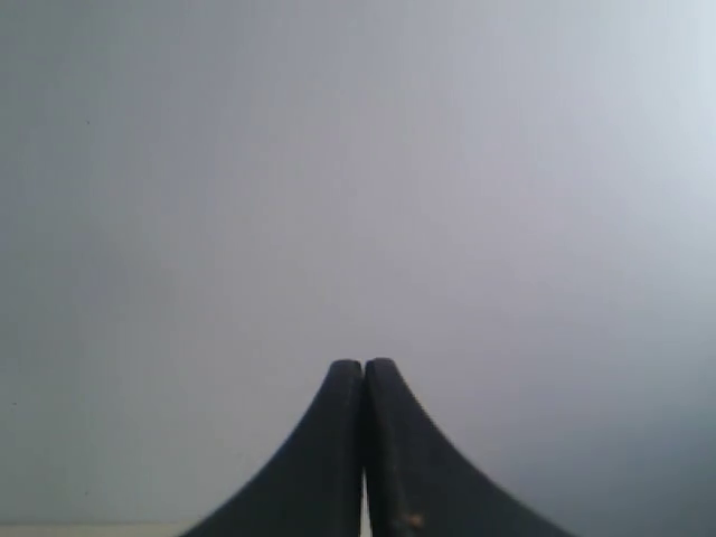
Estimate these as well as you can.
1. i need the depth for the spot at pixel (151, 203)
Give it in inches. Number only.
27.5
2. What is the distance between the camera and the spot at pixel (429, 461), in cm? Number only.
7.8
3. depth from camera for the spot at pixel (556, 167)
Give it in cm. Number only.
77.1
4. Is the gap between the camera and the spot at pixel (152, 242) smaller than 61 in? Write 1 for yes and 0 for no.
1
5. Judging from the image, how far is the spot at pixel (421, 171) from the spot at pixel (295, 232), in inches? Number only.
7.4
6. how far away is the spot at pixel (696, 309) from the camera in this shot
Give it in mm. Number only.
864
